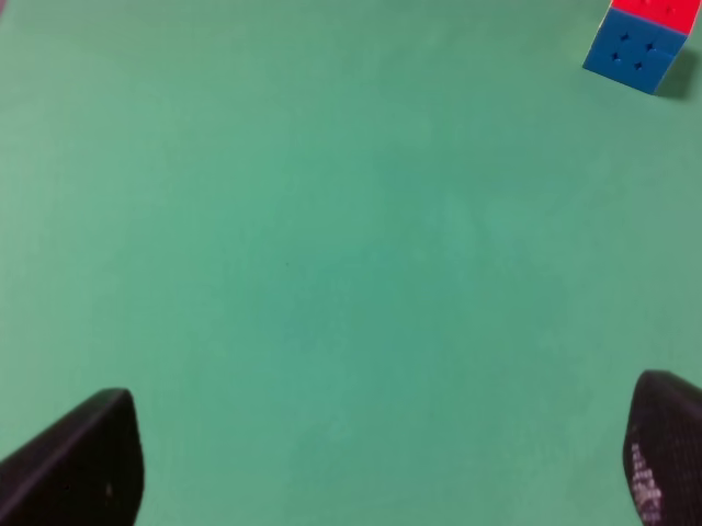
Along the viewing direction, how far away is point column 464, row 251?
[a] 19 centimeters
[b] 90 centimeters
[c] 41 centimeters
[c] 41 centimeters
What's the z-distance of point column 614, row 328 from the camera?
[a] 39 centimeters
[b] 23 centimeters
[a] 39 centimeters
Judging from the image, how far is point column 328, row 155 from point column 386, row 186?
[a] 10 centimeters
[b] 5 centimeters
[b] 5 centimeters
Where along the depth axis is point column 112, row 80, counting from the camera?
[a] 46 centimeters
[b] 31 centimeters
[a] 46 centimeters
How far does the camera sit from point column 328, row 155?
[a] 93 centimeters
[b] 21 centimeters
[c] 10 centimeters
[d] 44 centimeters
[d] 44 centimeters
How far does the camera sit from point column 686, row 459?
[a] 16 centimeters
[b] 9 centimeters
[c] 28 centimeters
[b] 9 centimeters
